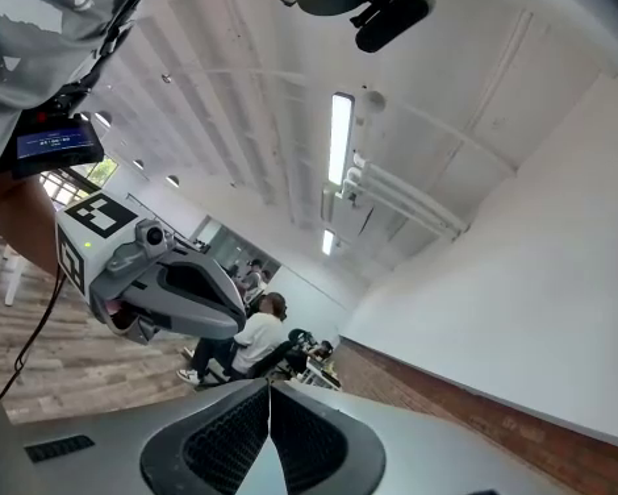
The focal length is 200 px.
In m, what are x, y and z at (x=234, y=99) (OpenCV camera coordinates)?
(-1.107, -2.532, 2.897)

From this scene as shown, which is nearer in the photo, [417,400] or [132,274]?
[132,274]

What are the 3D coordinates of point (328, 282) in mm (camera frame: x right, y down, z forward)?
(496, 872, 5057)

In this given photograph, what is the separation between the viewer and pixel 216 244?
523.0 cm

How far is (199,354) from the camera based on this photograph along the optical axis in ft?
4.775

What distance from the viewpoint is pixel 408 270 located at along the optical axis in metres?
2.911

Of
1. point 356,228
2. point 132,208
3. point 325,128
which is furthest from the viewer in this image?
point 356,228

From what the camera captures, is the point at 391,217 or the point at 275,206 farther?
the point at 275,206

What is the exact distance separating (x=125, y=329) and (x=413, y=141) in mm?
2459

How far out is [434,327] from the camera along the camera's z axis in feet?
4.301

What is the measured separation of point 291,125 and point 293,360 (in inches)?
150.42

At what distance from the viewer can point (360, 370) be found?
2.254 meters

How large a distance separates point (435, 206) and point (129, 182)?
27.207 feet

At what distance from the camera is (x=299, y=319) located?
473.9 cm

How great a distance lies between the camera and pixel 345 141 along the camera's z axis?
6.267 feet

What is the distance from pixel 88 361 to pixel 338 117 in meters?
2.817

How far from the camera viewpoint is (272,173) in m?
4.247

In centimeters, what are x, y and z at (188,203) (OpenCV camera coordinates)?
(-344.5, -141.6, 520.1)

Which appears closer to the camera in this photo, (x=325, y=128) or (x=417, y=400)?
(x=417, y=400)

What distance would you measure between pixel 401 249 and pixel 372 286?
1.712 metres

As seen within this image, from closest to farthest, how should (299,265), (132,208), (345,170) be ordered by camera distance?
(132,208), (345,170), (299,265)

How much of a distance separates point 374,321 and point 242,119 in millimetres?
4059

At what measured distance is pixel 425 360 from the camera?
3.691 ft
